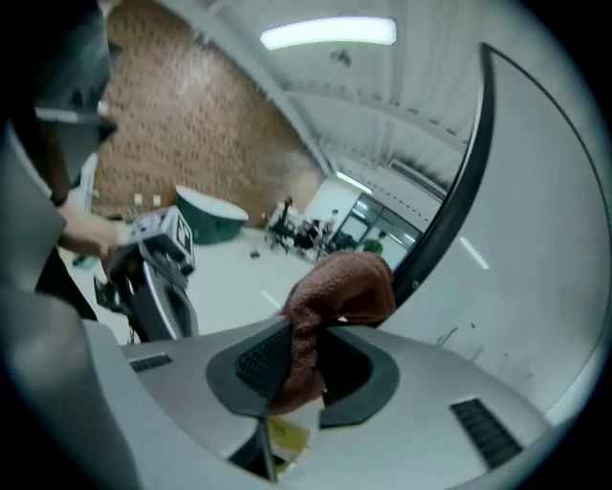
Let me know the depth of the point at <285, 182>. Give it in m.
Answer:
About 3.346 m.
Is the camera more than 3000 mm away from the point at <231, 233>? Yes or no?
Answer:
No.
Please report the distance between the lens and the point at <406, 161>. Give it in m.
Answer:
About 2.027 m.
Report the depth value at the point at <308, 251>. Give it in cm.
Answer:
About 377.1 cm.
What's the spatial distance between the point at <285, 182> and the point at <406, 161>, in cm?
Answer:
About 259.8 cm.
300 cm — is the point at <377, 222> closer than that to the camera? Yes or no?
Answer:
No.
